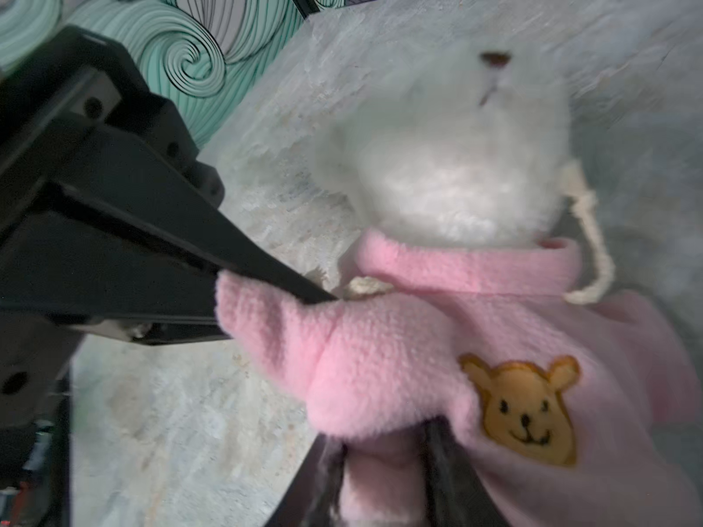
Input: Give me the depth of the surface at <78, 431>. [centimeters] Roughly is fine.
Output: 39 centimeters
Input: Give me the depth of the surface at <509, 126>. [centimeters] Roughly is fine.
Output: 10 centimeters
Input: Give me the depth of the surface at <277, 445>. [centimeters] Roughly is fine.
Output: 22 centimeters
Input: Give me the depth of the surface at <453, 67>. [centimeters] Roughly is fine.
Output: 11 centimeters
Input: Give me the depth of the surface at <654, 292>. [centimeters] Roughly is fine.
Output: 13 centimeters
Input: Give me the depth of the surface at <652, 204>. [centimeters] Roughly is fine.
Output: 15 centimeters
